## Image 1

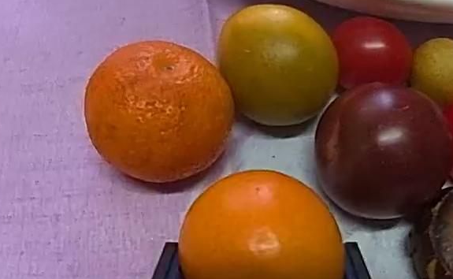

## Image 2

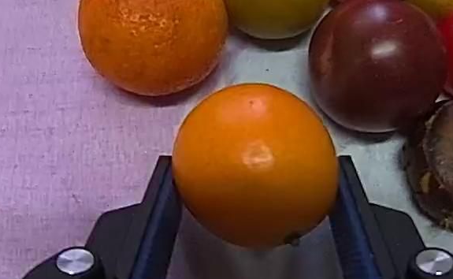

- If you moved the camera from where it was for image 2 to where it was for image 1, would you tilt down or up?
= up
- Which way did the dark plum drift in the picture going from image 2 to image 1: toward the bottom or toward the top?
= toward the bottom
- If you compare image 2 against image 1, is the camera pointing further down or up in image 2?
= down
